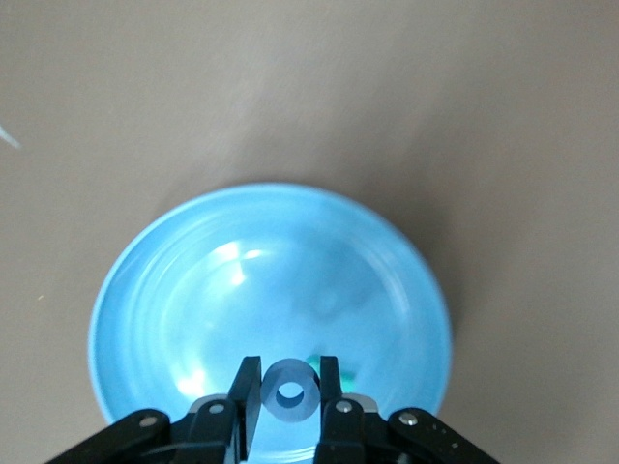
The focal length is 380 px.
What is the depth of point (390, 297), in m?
0.215
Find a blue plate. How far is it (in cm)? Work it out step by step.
Pixel: (274, 271)
Endpoints: (95, 304), (441, 297)
Apparent span = √((441 − 95)² + (304 − 297)²) = 346 px
Actual span ≈ 18.1 cm
Distance = focal length × actual span ÷ apparent span = 380 × 18.1 ÷ 346 = 19.9 cm
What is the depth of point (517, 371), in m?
0.234
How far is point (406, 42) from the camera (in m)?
0.196
